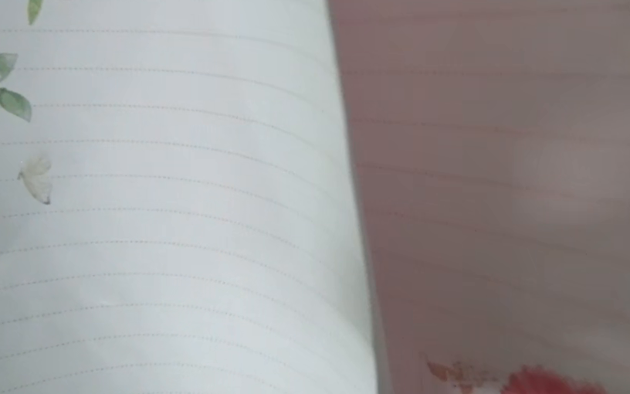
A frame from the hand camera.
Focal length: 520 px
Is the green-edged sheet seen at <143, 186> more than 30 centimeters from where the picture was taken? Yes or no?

no

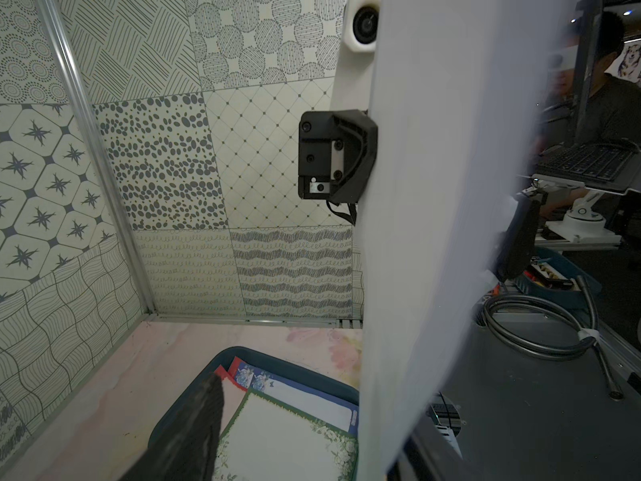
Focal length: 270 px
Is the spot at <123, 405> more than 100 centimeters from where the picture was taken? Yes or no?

no

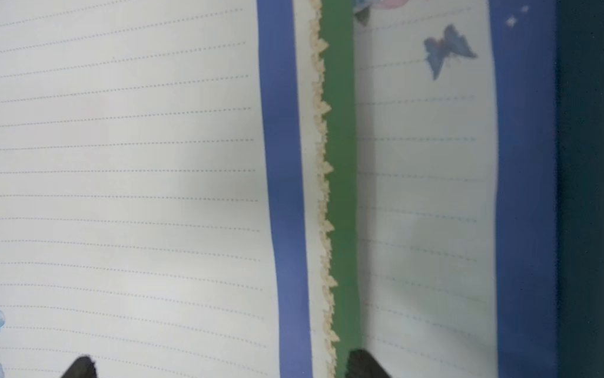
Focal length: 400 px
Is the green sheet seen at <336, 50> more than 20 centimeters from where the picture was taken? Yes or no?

no

